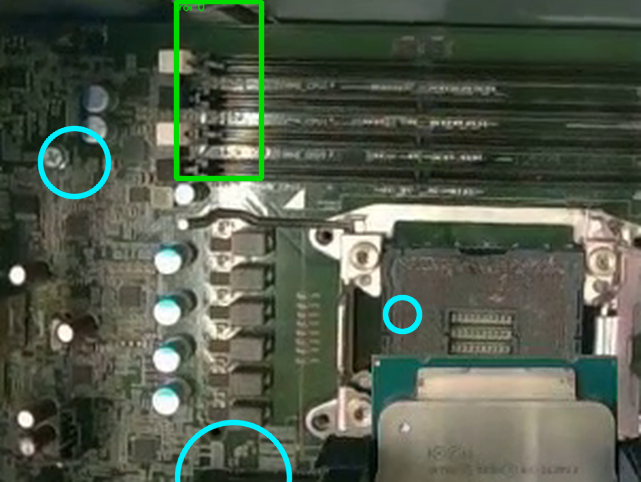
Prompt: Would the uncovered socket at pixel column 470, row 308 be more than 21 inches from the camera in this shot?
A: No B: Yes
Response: A

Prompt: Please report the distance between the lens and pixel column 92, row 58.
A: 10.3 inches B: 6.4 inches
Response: A

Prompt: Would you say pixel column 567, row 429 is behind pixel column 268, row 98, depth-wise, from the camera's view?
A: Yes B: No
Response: B

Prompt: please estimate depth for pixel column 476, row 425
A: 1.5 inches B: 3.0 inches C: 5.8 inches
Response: C

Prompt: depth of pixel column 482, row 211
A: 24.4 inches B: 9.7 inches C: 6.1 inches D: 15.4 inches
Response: B

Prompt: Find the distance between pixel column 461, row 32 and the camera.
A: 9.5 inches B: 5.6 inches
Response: A

